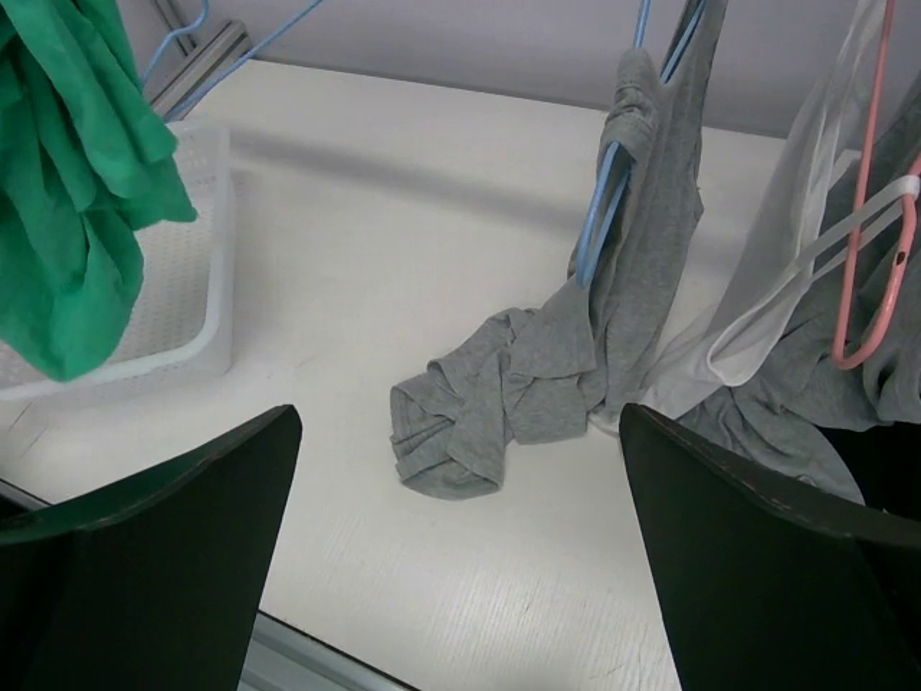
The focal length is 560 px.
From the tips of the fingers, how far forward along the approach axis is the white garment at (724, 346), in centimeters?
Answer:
~15.0 cm
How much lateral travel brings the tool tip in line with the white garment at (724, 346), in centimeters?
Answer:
Right by 16.9 cm
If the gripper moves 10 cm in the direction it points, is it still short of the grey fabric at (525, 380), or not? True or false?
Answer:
True
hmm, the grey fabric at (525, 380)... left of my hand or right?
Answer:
Right
